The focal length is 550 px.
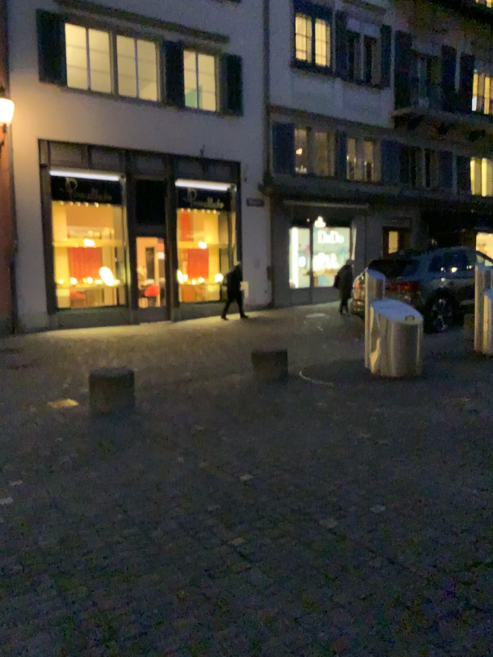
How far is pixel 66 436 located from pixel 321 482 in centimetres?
241

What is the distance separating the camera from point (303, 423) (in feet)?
16.0

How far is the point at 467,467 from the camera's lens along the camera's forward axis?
358 cm

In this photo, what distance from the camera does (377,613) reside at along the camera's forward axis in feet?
7.08

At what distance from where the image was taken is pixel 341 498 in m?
3.25

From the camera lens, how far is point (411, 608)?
2178 millimetres

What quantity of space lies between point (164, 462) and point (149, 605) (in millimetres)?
1820

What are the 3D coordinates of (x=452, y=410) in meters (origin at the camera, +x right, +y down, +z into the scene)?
(1.86, 0.81, 4.96)

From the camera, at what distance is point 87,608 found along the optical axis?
2.26 m

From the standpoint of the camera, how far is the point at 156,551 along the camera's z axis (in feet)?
8.88

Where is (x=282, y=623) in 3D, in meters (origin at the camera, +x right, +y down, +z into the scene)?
(0.14, 1.16, 2.11)

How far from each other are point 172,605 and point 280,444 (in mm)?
2184

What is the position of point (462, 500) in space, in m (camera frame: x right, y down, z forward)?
(1.22, 1.01, 3.09)

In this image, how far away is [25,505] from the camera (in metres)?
3.34

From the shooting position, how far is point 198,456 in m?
4.15

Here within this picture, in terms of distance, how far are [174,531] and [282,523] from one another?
0.58m
